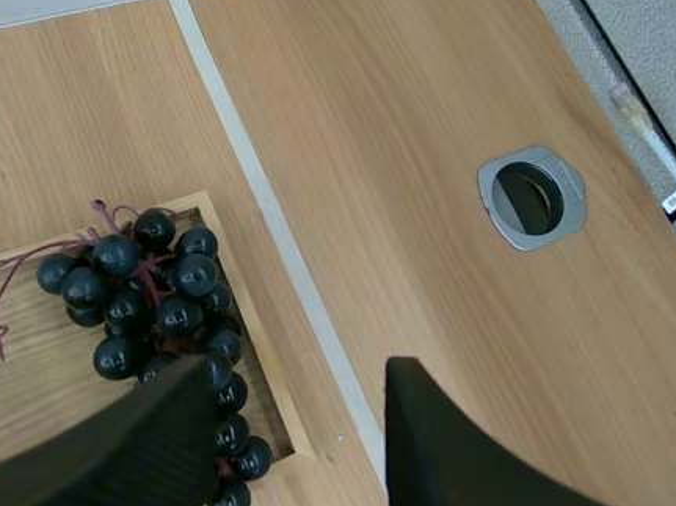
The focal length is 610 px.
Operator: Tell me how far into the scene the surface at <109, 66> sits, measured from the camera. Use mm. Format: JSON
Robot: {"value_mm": 386}
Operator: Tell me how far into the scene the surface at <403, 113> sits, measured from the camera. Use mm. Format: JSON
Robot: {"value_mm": 418}
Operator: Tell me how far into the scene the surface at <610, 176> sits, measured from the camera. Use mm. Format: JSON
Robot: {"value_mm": 439}
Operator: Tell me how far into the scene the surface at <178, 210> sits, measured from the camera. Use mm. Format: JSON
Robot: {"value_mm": 344}
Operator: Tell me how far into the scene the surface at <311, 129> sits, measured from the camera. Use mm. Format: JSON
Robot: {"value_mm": 401}
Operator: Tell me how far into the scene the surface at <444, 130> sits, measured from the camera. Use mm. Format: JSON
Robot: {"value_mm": 421}
